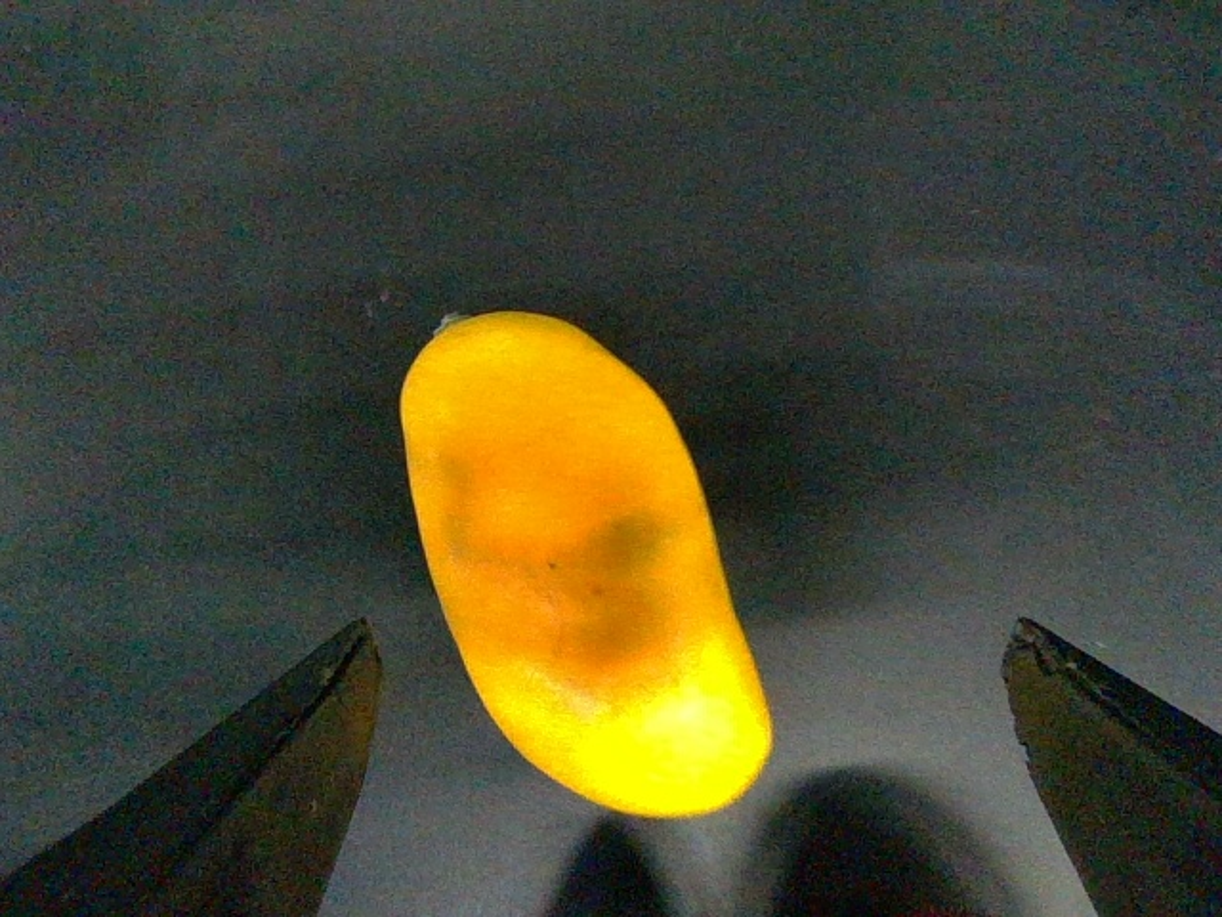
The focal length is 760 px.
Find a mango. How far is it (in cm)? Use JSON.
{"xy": [573, 553], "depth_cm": 14.9}
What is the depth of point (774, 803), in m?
0.190
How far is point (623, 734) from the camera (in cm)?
14.6
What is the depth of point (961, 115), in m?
0.219
